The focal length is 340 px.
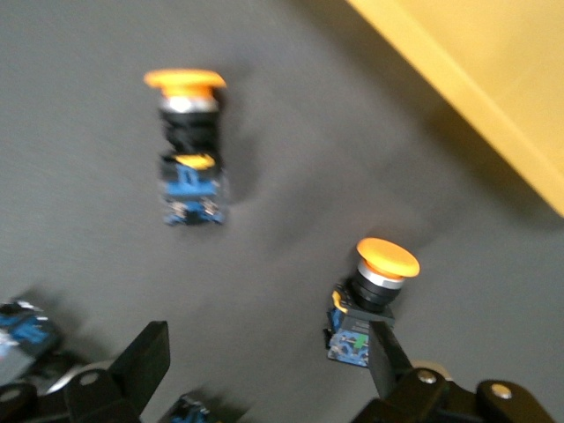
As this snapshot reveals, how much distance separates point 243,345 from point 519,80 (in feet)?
0.807

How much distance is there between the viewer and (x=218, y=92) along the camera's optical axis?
19.6cm

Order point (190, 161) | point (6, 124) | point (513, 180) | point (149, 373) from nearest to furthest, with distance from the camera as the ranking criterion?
point (149, 373)
point (190, 161)
point (6, 124)
point (513, 180)

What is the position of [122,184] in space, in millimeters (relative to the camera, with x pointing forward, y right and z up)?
(208, -99, 17)

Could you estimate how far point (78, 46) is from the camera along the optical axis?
186 mm

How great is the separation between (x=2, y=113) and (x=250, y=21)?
0.495ft

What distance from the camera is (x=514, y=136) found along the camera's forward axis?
17.8 centimetres

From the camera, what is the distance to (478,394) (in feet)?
0.323

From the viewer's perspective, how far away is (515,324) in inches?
9.84

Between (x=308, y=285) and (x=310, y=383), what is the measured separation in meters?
0.083

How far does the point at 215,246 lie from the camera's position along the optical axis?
0.221m

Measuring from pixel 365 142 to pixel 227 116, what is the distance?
0.084 metres

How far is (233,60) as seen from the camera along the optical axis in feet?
0.629

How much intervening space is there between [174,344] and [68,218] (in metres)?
0.110

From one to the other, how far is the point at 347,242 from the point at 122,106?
160 mm

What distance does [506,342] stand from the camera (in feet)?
0.832

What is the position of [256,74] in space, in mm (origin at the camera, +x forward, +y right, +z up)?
(194, -16, 79)

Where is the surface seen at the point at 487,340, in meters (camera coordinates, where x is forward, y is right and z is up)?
(0.253, 0.152, -0.096)

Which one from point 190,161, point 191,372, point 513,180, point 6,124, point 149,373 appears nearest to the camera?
point 149,373

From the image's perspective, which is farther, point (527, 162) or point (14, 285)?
point (14, 285)

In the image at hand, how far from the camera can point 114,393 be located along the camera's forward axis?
9.6 centimetres

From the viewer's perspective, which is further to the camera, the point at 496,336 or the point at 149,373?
the point at 496,336

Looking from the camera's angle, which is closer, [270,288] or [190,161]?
[190,161]
